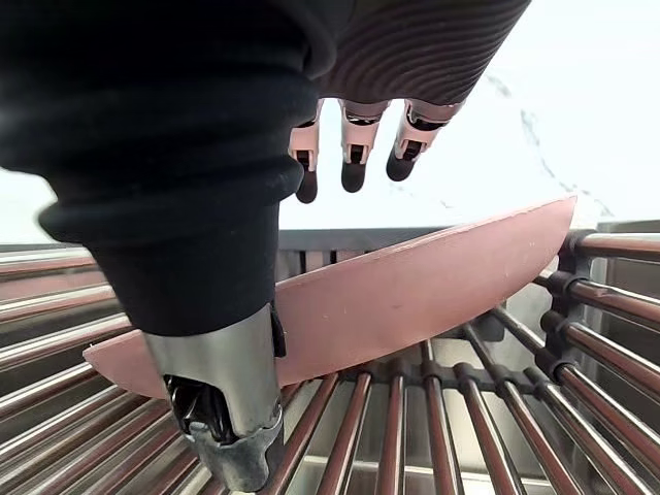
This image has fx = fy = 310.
Looking at point x=410, y=137 and point x=190, y=358, what sits nearer the lens is point x=190, y=358.
Of point x=203, y=162 and point x=494, y=47, the more distant from the viewpoint is point x=494, y=47.
The depth of point x=529, y=248 is 12.6 centimetres.
